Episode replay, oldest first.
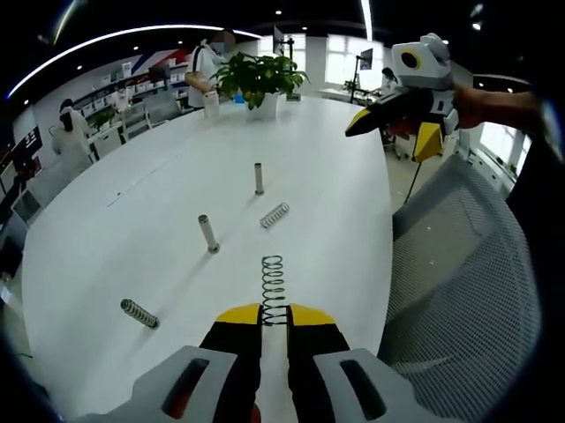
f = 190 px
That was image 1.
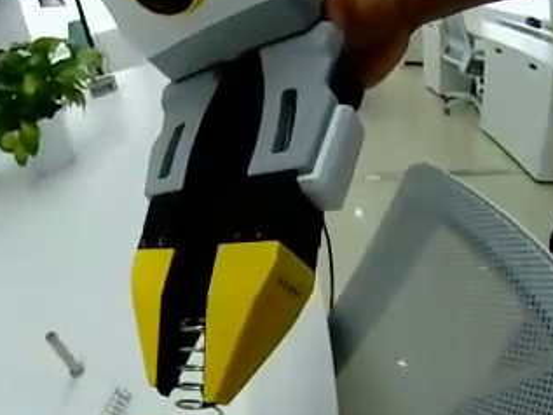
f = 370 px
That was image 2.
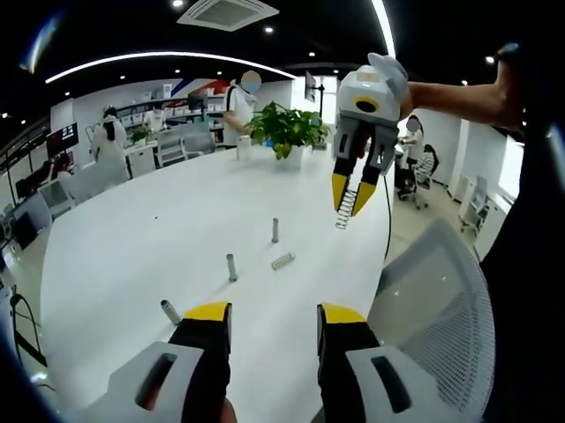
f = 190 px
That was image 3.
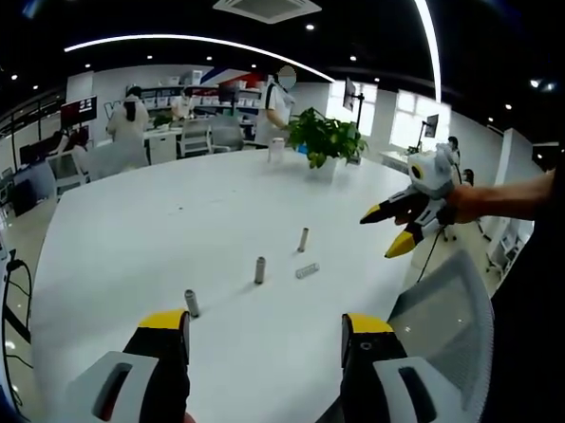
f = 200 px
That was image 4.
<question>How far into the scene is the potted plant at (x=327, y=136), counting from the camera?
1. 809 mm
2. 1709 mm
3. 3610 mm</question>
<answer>1.</answer>
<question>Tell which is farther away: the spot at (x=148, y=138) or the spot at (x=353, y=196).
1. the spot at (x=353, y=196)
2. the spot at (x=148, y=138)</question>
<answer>2.</answer>
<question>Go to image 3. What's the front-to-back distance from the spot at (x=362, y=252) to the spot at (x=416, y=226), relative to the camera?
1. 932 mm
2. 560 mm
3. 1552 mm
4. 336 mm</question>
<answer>3.</answer>
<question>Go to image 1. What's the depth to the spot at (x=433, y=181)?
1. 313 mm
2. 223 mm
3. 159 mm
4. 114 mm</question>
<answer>2.</answer>
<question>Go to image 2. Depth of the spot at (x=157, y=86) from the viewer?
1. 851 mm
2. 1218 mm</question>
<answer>2.</answer>
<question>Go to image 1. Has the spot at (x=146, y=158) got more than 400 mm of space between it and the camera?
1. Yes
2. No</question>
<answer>1.</answer>
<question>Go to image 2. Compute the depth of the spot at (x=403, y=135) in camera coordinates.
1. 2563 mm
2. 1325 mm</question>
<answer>1.</answer>
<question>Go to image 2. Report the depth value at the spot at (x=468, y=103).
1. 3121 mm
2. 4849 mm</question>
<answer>1.</answer>
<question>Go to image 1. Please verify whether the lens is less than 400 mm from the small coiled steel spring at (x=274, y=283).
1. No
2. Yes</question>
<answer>2.</answer>
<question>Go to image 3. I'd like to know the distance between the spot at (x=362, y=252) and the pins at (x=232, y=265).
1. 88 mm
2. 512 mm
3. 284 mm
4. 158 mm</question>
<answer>3.</answer>
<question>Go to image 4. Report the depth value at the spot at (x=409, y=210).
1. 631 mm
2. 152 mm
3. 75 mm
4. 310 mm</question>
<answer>4.</answer>
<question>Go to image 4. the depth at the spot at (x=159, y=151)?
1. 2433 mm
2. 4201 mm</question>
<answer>1.</answer>
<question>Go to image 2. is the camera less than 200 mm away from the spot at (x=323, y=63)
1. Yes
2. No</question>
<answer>1.</answer>
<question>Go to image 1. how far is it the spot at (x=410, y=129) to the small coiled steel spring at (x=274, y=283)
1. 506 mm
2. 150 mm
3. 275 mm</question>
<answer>3.</answer>
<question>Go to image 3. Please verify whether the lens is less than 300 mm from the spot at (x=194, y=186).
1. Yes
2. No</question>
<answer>2.</answer>
